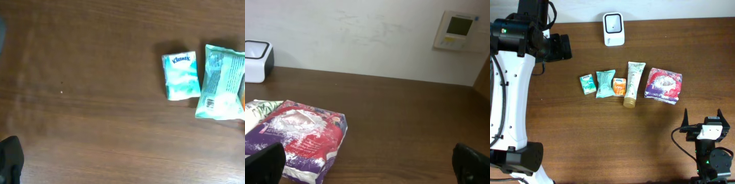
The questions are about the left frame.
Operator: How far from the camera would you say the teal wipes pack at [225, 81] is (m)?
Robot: 0.356
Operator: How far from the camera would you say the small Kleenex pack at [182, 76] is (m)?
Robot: 0.365
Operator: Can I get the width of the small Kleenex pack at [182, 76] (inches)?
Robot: 2.1
